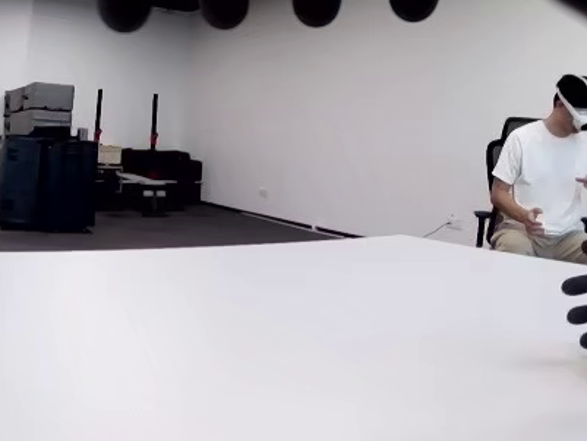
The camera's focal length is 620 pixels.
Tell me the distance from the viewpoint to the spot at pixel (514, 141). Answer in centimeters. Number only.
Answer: 225.3
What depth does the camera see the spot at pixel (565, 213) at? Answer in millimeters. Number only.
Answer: 2138
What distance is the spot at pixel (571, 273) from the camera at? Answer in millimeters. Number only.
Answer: 698
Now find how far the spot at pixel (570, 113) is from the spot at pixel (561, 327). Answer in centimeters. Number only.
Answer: 187.3
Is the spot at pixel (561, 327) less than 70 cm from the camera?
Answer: Yes
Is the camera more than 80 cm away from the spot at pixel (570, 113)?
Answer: Yes
